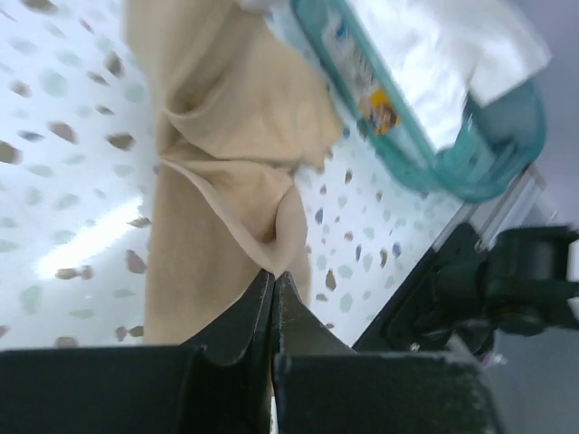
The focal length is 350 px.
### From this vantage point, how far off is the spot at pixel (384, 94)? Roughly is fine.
Roughly 34 centimetres from the viewpoint.

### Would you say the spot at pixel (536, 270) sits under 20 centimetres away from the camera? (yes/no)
no

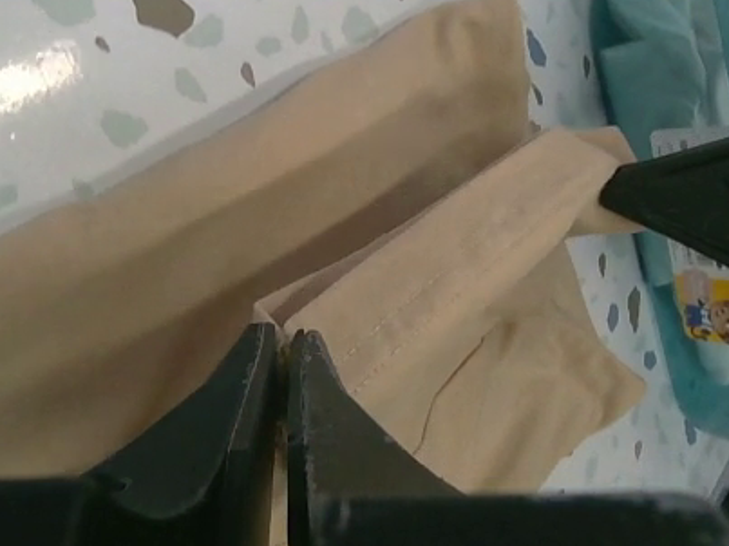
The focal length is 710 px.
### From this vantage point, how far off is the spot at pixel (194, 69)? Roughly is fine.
Roughly 22 centimetres from the viewpoint.

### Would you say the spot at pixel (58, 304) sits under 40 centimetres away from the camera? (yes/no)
yes

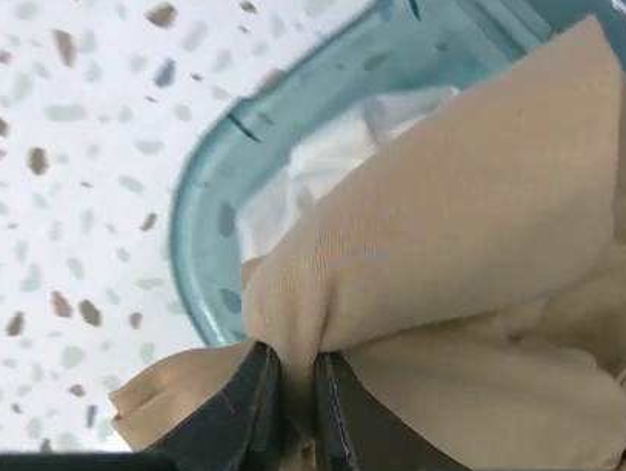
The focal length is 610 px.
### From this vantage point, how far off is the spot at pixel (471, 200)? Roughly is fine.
Roughly 14 centimetres from the viewpoint.

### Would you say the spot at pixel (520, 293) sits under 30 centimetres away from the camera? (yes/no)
yes

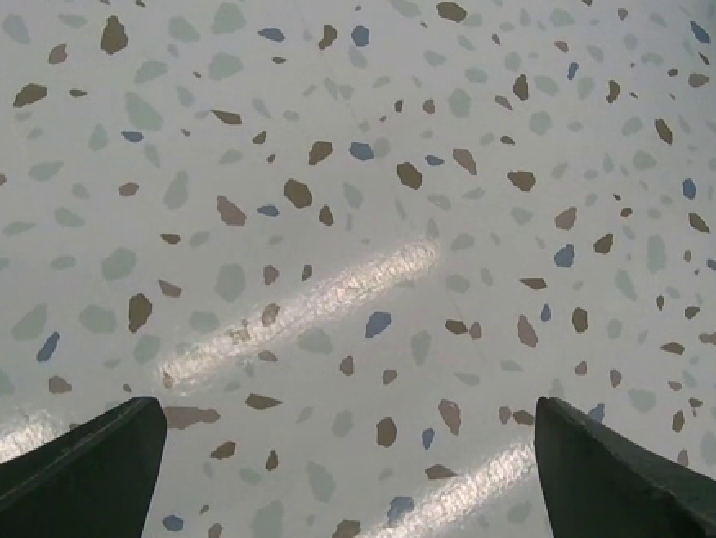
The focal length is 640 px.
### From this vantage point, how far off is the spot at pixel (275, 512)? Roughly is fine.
Roughly 32 centimetres from the viewpoint.

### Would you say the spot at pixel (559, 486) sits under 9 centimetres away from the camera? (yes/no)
no

